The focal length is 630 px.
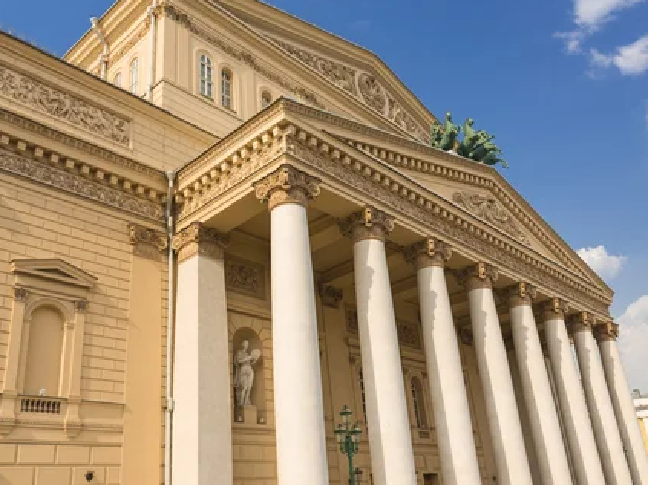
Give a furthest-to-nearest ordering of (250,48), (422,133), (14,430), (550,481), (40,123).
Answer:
(422,133) → (250,48) → (550,481) → (40,123) → (14,430)

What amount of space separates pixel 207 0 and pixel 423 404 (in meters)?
17.1

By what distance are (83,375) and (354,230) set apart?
7530mm

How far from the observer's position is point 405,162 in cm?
1958

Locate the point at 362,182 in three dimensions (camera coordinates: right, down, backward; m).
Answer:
(1.05, -1.62, -17.20)

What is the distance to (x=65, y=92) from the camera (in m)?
16.8

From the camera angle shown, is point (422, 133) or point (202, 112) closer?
point (202, 112)

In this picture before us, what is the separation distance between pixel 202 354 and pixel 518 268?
13.5 meters

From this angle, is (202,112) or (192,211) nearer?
(192,211)

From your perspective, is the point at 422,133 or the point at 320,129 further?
the point at 422,133

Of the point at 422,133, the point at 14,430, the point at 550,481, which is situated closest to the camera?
the point at 14,430

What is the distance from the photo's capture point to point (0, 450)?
12416 mm

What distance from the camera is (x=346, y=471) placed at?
757 inches

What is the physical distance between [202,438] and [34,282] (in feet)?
16.9

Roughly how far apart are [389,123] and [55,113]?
55.0 feet

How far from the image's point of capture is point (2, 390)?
507 inches

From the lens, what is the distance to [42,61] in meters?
16.5

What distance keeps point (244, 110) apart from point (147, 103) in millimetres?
4997

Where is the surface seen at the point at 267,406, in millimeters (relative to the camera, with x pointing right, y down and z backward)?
(-1594, 4634, -17717)

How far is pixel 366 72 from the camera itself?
29.7m

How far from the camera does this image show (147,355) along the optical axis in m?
15.6

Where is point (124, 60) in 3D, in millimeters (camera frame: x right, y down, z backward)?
(-7005, -6416, -22703)

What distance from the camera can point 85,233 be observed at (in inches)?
616
